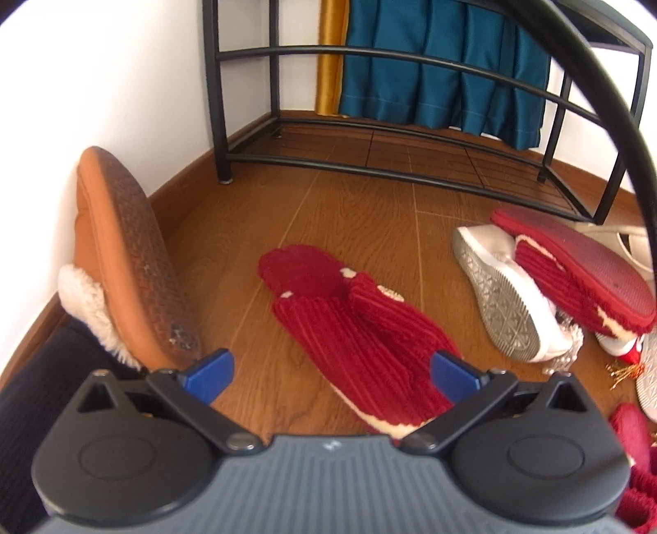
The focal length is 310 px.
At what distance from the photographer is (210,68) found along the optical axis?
0.397m

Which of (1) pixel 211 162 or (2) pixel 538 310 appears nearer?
(2) pixel 538 310

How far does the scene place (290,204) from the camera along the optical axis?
52.0 centimetres

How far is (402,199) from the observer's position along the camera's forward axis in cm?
55.8

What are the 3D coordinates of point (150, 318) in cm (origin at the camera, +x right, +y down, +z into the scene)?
(-16.2, 3.5, 23.8)

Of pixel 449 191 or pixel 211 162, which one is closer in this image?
pixel 211 162

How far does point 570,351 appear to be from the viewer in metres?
0.231

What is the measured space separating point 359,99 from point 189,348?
0.686 meters

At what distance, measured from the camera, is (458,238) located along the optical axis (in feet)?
1.289

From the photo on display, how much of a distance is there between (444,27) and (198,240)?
0.712 m

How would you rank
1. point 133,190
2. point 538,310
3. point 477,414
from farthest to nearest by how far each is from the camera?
point 133,190 > point 538,310 > point 477,414

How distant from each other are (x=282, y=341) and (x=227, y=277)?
12.6cm

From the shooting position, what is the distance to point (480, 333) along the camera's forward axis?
34.0 centimetres

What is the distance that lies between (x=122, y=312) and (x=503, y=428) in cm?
26.5

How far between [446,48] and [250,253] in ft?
2.143

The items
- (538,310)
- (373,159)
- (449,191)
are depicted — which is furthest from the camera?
(373,159)

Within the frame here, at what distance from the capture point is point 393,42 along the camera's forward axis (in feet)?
1.818

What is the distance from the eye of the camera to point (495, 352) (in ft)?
1.051

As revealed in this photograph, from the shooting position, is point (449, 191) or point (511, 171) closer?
point (449, 191)

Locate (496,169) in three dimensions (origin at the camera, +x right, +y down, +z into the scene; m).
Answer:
(0.471, -0.313, 0.740)

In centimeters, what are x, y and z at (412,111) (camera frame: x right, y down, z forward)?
(20.5, -41.8, 66.5)

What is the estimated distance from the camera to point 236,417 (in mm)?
257

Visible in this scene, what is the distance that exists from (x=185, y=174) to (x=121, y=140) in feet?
0.524
